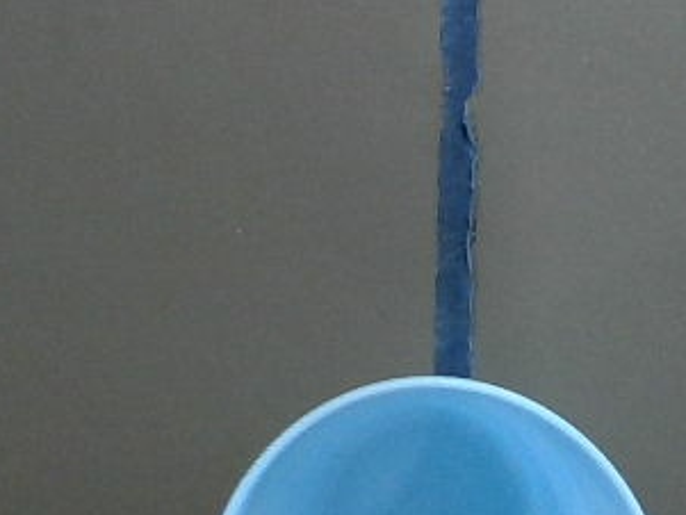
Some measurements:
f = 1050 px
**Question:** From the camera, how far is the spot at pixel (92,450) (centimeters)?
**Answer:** That's 26.8 cm.

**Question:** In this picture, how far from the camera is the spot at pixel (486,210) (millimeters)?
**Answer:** Depth: 266 mm.

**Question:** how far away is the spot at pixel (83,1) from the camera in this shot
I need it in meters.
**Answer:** 0.273 m or so.

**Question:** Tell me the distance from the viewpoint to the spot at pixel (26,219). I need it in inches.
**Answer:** 10.7 in or so.

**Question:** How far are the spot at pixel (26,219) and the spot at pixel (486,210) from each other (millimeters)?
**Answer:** My estimate is 117 mm.

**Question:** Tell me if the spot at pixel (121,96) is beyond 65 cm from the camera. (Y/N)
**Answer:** N

